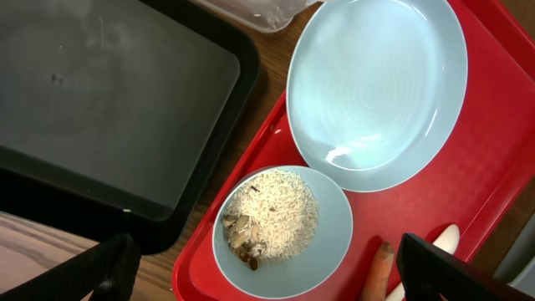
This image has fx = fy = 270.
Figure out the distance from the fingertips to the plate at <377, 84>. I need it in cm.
22.0 cm
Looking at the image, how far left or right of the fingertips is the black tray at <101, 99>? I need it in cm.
13.4 cm left
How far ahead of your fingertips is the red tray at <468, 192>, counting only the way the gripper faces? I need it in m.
0.191 m
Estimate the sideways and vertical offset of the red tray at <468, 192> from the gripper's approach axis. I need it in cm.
23.6 cm right / 10.9 cm down
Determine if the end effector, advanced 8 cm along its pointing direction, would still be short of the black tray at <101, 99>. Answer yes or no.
yes
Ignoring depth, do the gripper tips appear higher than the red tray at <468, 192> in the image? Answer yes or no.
no
